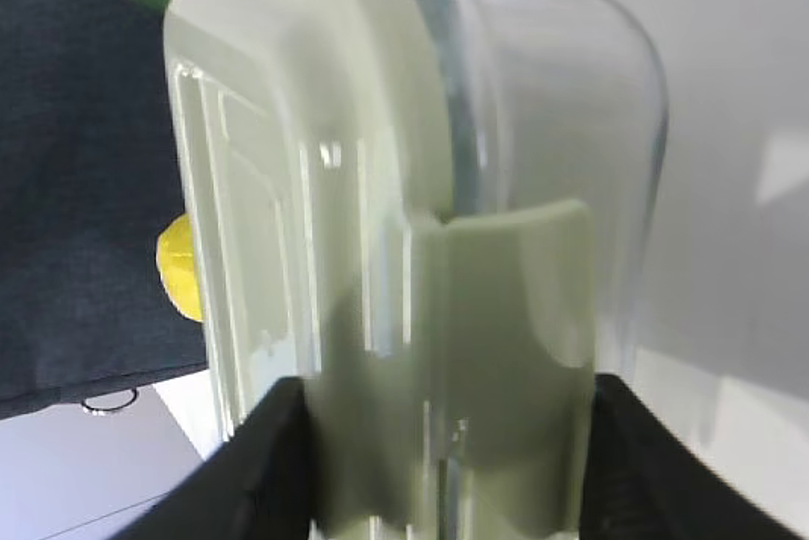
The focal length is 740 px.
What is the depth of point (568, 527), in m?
0.113
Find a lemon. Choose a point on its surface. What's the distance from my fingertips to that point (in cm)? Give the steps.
Where the fingertips would meet: at (445, 424), depth ≈ 12.1 cm
Lemon: at (178, 267), depth ≈ 29.1 cm
Ahead = object depth - fingertip depth = 29.1 - 12.1 = 17.0 cm
Right of the fingertips ≈ -10.6 cm
Down from the fingertips ≈ -2.6 cm
Straight-line distance = sqrt(ahead^2 + right^2 + down^2) = sqrt(17.0^2 + (-10.6)^2 + (-2.6)^2) = 20.2 cm
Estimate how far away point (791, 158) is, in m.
0.110
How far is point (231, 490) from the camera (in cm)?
8.4
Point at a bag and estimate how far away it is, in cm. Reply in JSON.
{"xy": [55, 160], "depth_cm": 34.5}
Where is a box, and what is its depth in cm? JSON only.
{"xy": [420, 235], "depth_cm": 8.7}
